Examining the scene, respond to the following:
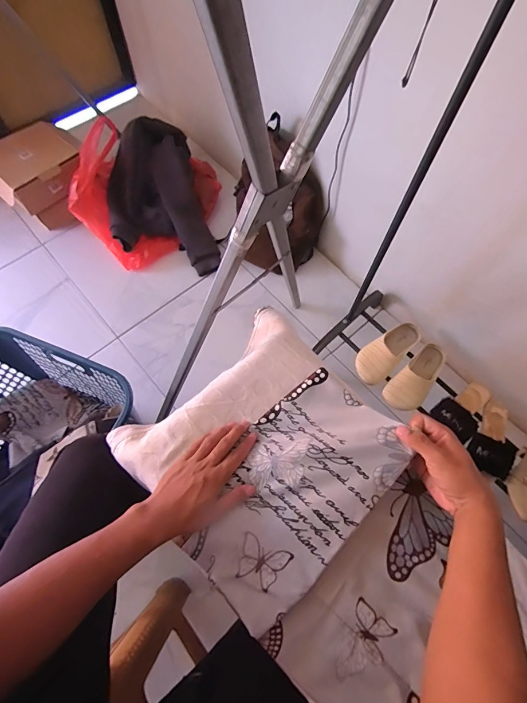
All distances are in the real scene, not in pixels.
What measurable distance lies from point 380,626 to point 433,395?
677mm

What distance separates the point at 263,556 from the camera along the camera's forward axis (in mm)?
463

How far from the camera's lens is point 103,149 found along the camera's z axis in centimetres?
125.2

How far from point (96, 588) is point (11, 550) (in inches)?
7.62

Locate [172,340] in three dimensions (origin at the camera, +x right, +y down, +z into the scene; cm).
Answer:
(-31.3, -3.9, 123.6)

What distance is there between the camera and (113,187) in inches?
51.77

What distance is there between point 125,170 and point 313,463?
1.318 m

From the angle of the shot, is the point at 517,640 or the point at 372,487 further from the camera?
the point at 372,487

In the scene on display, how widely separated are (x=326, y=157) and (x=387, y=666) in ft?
3.624

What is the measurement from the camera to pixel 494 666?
312mm

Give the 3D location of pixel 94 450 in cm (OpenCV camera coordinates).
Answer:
(-27.6, 16.1, 58.3)

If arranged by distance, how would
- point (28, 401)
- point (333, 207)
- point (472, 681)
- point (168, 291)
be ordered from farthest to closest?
1. point (168, 291)
2. point (333, 207)
3. point (28, 401)
4. point (472, 681)

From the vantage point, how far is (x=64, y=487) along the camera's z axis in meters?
0.554

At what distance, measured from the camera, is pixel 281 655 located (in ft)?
1.438

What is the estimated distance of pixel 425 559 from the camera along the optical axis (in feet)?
1.563

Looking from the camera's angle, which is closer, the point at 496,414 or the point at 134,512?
the point at 134,512

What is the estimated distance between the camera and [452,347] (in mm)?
1140

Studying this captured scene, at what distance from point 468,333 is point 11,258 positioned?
5.494ft

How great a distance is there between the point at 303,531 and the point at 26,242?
148.8 cm

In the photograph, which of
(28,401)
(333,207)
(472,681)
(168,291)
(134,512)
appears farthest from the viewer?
(168,291)

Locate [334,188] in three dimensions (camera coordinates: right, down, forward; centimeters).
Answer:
(22.0, -50.2, 110.7)

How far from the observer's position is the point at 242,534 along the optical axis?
47.3cm

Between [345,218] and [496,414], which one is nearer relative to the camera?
[496,414]
